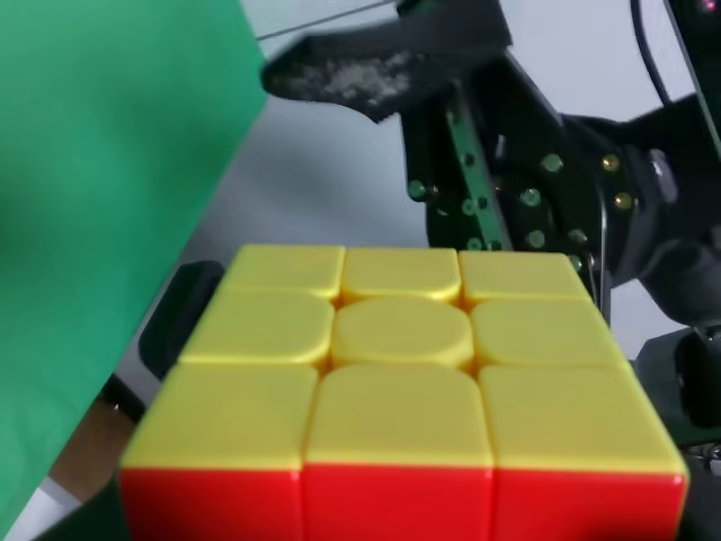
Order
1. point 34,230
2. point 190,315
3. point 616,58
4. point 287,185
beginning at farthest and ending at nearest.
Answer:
point 287,185 > point 616,58 > point 190,315 > point 34,230

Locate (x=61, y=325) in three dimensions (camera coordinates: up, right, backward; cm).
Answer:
(-3.5, -17.7, -41.0)

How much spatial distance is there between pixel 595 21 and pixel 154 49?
34.8 cm

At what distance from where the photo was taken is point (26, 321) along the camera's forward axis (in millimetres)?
386

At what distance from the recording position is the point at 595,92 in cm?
60.1

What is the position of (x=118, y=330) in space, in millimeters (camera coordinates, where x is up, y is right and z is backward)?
(-43, -160, -458)

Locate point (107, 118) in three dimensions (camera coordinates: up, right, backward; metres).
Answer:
(0.094, -0.160, -0.439)

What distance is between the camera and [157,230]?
1.596 feet

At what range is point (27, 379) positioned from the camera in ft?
1.275

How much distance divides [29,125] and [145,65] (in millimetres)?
107

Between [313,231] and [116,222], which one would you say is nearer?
[116,222]

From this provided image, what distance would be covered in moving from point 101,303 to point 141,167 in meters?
0.096

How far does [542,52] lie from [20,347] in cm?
45.5

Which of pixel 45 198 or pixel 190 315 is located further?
pixel 190 315

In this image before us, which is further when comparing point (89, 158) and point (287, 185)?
point (287, 185)

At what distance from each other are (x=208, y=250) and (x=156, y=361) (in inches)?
12.25

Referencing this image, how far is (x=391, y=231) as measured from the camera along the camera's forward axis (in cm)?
73.3

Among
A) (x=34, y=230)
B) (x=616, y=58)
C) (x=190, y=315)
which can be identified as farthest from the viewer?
(x=616, y=58)

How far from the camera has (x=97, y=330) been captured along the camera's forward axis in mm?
439

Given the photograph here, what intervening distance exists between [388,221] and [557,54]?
0.236m

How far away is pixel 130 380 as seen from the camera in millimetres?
1026

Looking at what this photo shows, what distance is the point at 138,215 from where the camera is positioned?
1.531ft

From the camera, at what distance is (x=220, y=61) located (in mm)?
542
